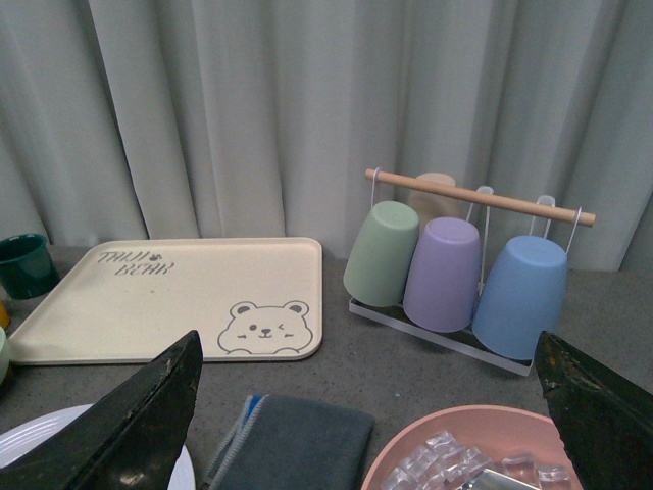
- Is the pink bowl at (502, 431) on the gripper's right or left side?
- right
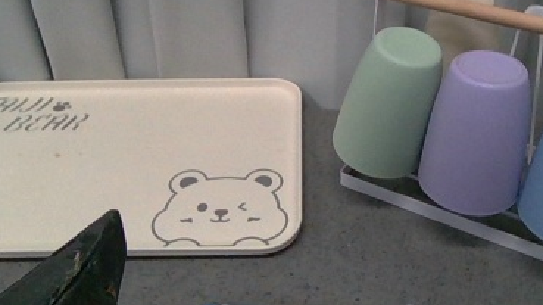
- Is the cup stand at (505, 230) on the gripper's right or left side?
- right
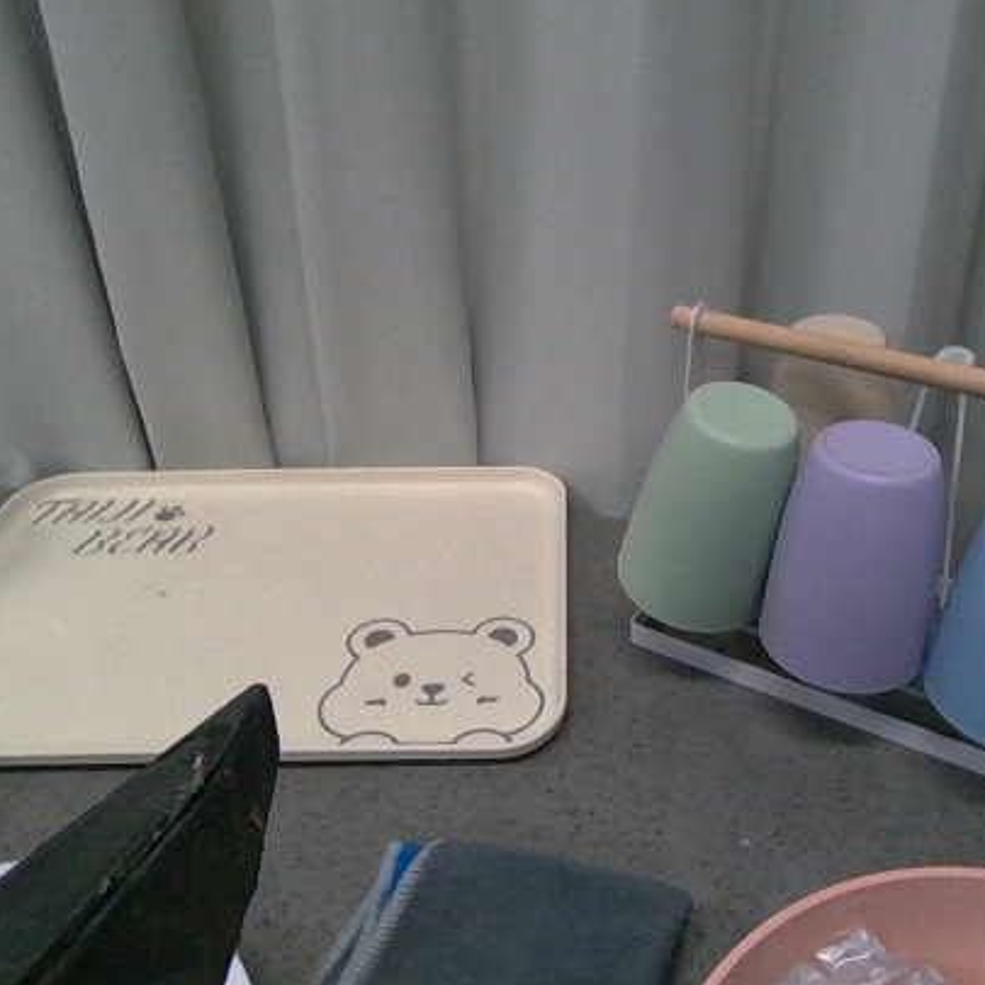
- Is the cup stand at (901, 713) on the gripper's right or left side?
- right
